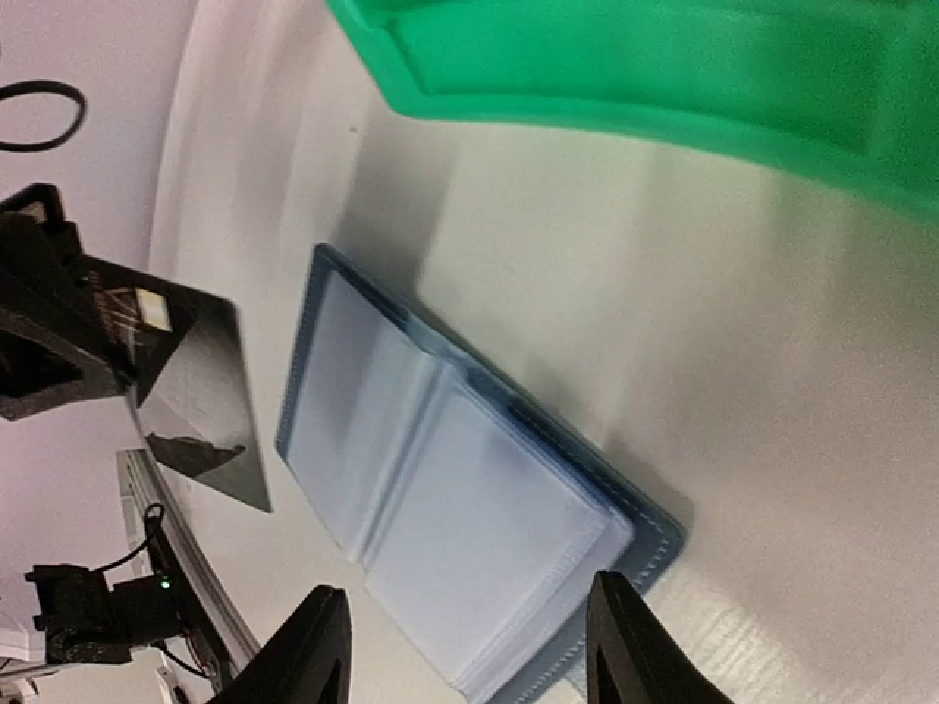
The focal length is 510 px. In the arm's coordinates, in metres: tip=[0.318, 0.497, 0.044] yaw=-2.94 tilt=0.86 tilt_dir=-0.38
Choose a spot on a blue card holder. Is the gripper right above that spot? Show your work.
Blue card holder: pixel (480, 514)
Going straight down, the gripper lands at: (551, 557)
Error right in the image ≈ -0.023 m
Error up in the image ≈ 0.007 m
Image right, in the arm's axes = (cos(yaw), sin(yaw)) = (cos(-2.94), sin(-2.94)) = (-0.980, -0.200)
Image up, in the arm's axes = (-sin(yaw), cos(yaw)) = (0.200, -0.980)
Move = error right × image right + error up × image up = -0.023 × (-0.980, -0.200) + 0.007 × (0.200, -0.980) = (0.024, -0.002) m
New position = tip + move = (0.318, 0.497) + (0.024, -0.002) = (0.342, 0.495) m
Length of the move = √(0.024² + (-0.002)²) = 0.024 m
Lined up (within 0.02 m)? 0.024 ≥ 0.02, so no
